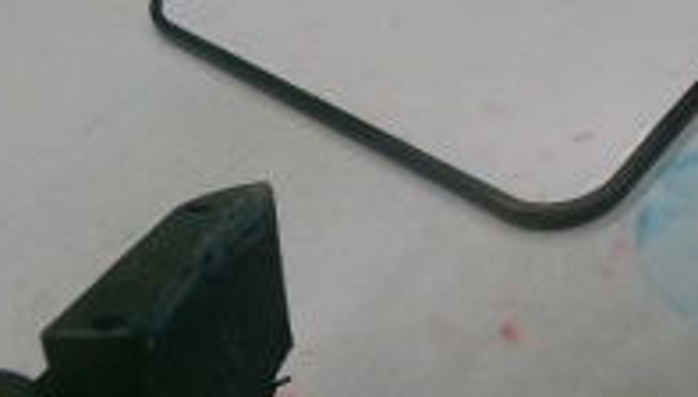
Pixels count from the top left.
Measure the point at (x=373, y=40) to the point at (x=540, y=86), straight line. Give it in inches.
1.9 in

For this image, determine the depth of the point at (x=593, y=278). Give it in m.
0.146 m

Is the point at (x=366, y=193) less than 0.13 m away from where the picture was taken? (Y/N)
N

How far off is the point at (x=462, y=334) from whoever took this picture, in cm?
14.6 cm

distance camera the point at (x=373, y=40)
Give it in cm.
20.8 cm

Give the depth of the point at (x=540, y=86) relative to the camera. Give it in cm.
18.0 cm

